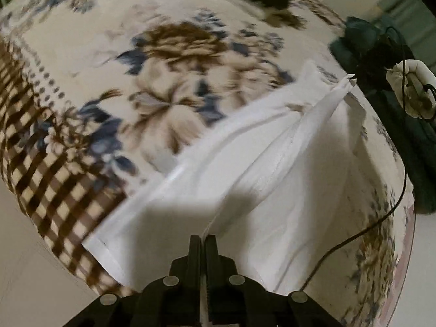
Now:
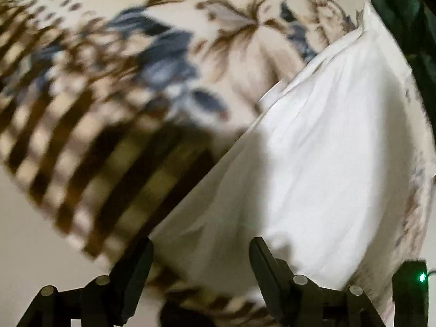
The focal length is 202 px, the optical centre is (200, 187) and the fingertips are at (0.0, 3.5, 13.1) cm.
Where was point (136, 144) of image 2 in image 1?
[84, 186]
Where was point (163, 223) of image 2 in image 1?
[94, 234]
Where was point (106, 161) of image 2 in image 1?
[69, 194]
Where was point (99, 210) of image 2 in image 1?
[62, 223]
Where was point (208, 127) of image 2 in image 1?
[123, 178]
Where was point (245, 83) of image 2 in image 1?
[151, 149]
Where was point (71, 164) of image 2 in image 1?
[51, 193]
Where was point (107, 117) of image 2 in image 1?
[71, 170]
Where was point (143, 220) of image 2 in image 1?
[83, 232]
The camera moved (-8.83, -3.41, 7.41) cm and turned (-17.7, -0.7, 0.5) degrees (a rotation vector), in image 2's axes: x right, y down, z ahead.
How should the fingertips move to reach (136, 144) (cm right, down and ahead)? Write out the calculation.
In image 1: (84, 186)
Lens distortion: too large to triangulate
Depth ≈ 11.7 cm
Right of the camera ≈ -3.9 cm
Down from the camera ≈ -2.6 cm
From the fingertips = (right, down, depth) - fingertips = (-3.9, -2.6, 11.7) - (0.0, 3.5, 13.1) = (-3.9, -6.1, -1.4) cm
Would the fingertips close on that exact spot? no
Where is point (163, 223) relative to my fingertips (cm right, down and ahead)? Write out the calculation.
In image 1: (94, 234)
Lens distortion: too large to triangulate
Depth ≈ 12.7 cm
Right of the camera = (x - centre x) · depth / focal length = (163 - 200) · 12.7 / 202 = -2.3 cm
Down from the camera = (y - centre y) · depth / focal length = (223 - 187) · 12.7 / 202 = 2.3 cm
From the fingertips = (right, down, depth) - fingertips = (-2.3, 2.3, 12.7) - (0.0, 3.5, 13.1) = (-2.3, -1.2, -0.4) cm
Would the fingertips close on that exact spot? maybe
